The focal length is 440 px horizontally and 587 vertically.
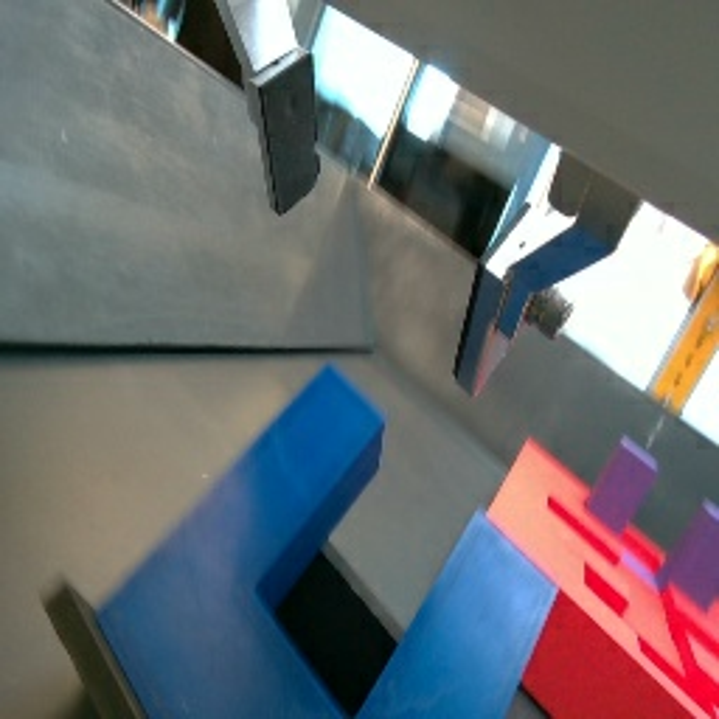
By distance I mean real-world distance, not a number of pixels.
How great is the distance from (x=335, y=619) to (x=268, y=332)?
0.28m

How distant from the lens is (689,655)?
28.0 centimetres

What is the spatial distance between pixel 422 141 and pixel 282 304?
1453 millimetres

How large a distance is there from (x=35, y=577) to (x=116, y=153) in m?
0.23

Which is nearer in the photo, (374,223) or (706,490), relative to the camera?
(706,490)

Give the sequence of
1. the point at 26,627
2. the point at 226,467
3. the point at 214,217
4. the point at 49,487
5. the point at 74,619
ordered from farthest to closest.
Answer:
1. the point at 214,217
2. the point at 226,467
3. the point at 49,487
4. the point at 26,627
5. the point at 74,619

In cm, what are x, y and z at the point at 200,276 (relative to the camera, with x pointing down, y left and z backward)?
(-5.0, 12.3, -35.6)

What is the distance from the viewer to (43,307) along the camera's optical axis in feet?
0.81

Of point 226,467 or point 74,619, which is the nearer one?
point 74,619

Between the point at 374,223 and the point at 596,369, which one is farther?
the point at 374,223

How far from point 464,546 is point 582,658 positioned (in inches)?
6.05

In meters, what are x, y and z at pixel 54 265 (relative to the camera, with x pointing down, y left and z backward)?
(-0.041, 0.175, -0.255)

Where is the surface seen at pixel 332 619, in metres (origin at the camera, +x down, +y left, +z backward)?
(0.074, 0.007, -0.166)

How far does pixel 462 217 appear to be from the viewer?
1557 millimetres

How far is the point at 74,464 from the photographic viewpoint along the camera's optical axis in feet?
0.67

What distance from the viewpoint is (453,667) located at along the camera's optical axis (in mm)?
124

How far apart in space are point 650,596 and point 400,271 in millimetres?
400

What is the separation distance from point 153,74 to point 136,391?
0.687 ft

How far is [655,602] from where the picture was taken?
13.52 inches

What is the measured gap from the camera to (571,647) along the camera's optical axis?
242 millimetres

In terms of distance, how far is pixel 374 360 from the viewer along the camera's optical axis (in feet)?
1.94

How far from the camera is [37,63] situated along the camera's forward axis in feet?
0.89

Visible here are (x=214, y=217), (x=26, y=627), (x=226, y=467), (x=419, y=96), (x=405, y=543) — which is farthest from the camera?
(x=419, y=96)
